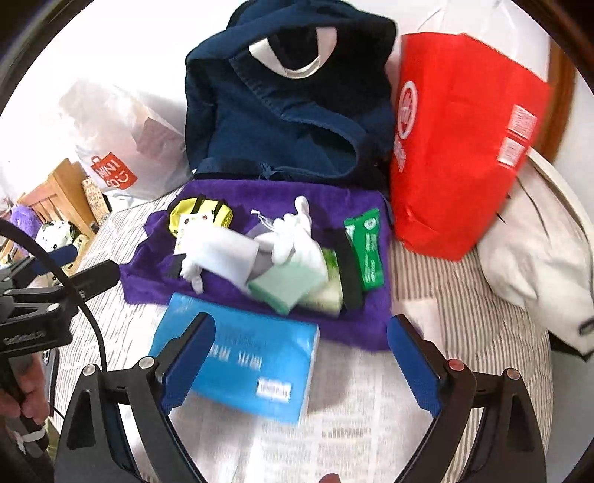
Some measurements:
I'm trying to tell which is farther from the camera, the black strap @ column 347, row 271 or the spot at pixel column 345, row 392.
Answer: The black strap @ column 347, row 271 is further away.
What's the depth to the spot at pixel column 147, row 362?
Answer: Roughly 2.5 in from the viewpoint.
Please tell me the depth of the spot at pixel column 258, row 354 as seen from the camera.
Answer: I'd say 6.7 in.
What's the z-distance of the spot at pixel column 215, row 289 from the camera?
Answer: 10.7 in or so.
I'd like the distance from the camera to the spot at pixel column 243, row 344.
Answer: It's about 6.9 in away.
